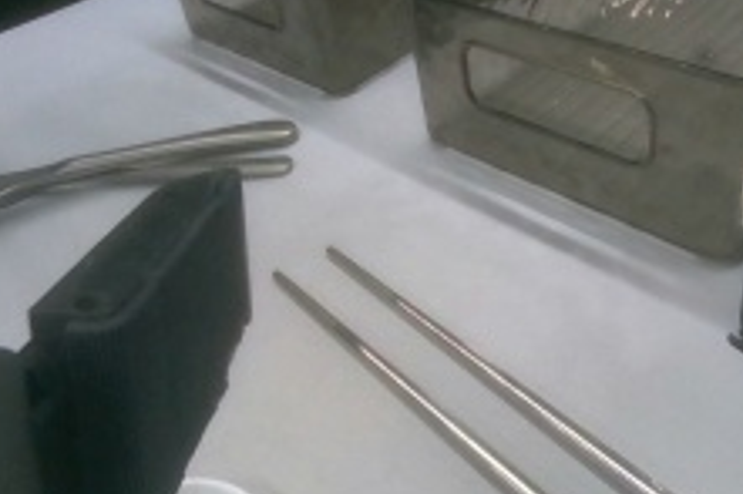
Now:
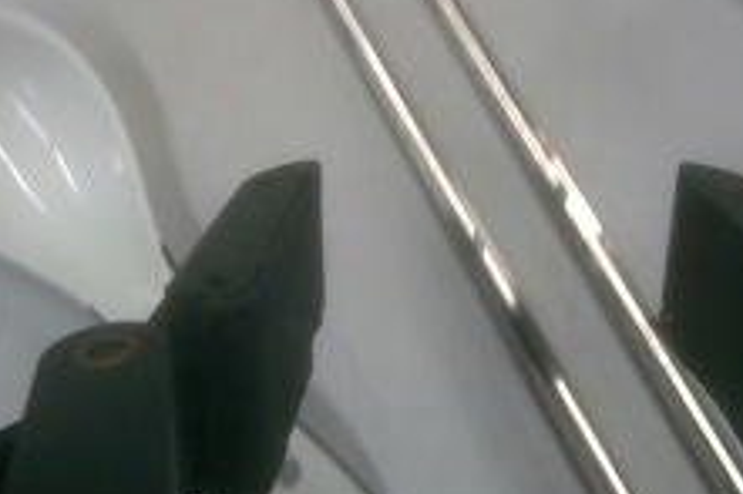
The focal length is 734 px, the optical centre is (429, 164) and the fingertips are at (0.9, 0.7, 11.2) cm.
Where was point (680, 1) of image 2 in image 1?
[685, 341]
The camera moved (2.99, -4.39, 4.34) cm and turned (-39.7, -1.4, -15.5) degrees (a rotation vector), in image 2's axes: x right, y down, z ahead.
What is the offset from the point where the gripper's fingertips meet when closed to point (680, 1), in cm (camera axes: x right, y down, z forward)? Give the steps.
In image 1: (685, 341)
Lens distortion: small
Without the rotation = (685, 341) rotated by (39.7, 1.4, 15.5) degrees = (732, -116)
Parallax in y = -116 - 1 = -117 px
Pixels from centre = -116 - 164 = -280 px
Depth = (focal length * move down - pixels from centre * move ahead) / parallax = (734 * (-4.39) - (-280) * 4.34) / (-117) = (-3222.26 - (-1215.2)) / (-117) = -2007.06 / (-117) = 17.2 cm
Right of the camera = (x - centre x) * depth / focal length = (680 - 429) * 17.2 / 734 = 5.9 cm
Down from the camera = (y - centre y) * depth / focal length = (1 - 164) * 17.2 / 734 = -3.8 cm
Offset = (right, down, depth) - fingertips = (5.9, -3.8, 17.2) - (0.9, 0.7, 11.2) = (5.0, -4.5, 6.0) cm
Between the fingers? no
